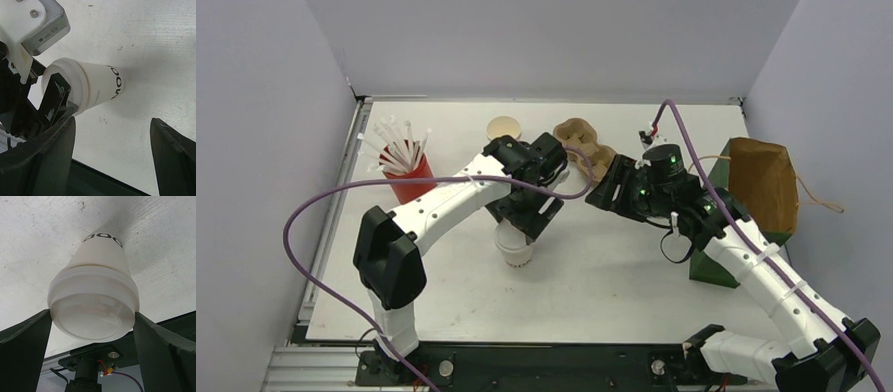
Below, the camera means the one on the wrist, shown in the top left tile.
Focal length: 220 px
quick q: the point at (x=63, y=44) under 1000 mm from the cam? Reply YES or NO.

YES

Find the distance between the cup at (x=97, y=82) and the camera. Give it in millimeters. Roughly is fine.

334 mm

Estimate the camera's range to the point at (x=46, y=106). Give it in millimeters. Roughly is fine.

222 mm

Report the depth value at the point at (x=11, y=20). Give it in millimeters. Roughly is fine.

165 mm

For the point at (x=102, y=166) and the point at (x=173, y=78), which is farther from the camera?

the point at (x=102, y=166)

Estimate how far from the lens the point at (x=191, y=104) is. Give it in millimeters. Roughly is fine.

332 mm

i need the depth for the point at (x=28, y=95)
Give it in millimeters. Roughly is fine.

613 mm

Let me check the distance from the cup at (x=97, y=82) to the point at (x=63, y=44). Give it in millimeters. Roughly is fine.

209 mm

